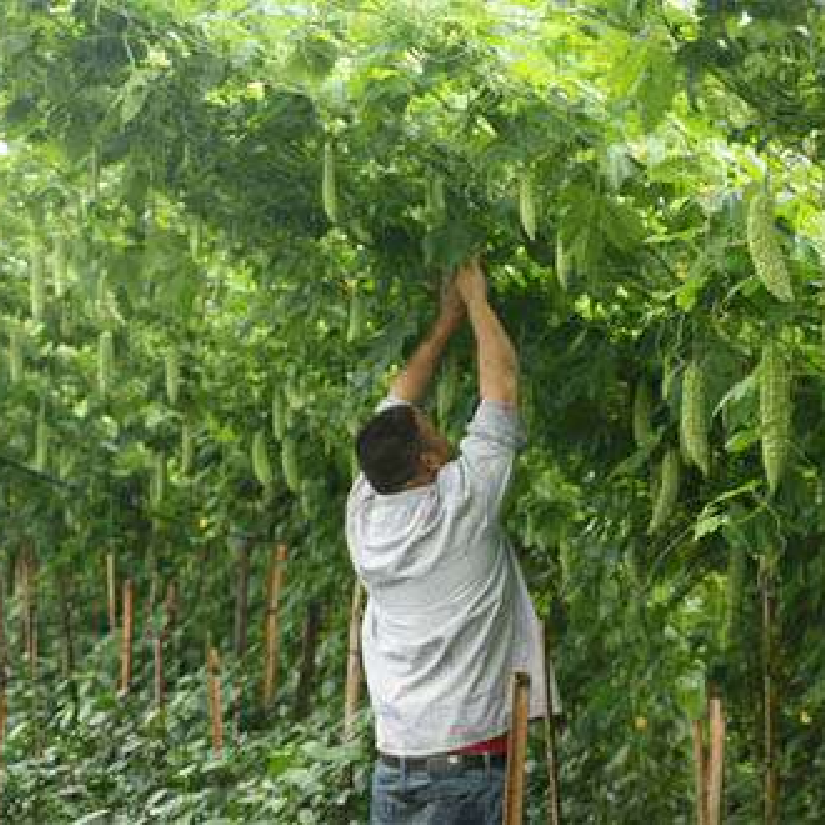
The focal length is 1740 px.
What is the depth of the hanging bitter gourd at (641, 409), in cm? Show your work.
Endpoints: (640, 380), (641, 447)
Actual size ≈ 18.4 cm
Apparent size = √((641 - 640)² + (447 - 380)²) = 67 px
Depth = focal length × actual size / apparent size = 1740 × 18.4 / 67 = 477.9 cm
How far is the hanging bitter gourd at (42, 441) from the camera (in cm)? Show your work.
Endpoints: (43, 411), (41, 470)
Actual size ≈ 31.5 cm
Apparent size = √((43 - 41)² + (470 - 411)²) = 59 px
Depth = focal length × actual size / apparent size = 1740 × 31.5 / 59 = 929.0 cm
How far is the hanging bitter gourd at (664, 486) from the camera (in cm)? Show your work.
Endpoints: (673, 449), (655, 533)
Actual size ≈ 22.8 cm
Apparent size = √((673 - 655)² + (533 - 449)²) = 86 px
Depth = focal length × actual size / apparent size = 1740 × 22.8 / 86 = 461.3 cm
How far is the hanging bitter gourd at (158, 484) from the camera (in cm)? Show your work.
Endpoints: (161, 453), (156, 509)
Actual size ≈ 29.3 cm
Apparent size = √((161 - 156)² + (509 - 453)²) = 56 px
Depth = focal length × actual size / apparent size = 1740 × 29.3 / 56 = 910.4 cm
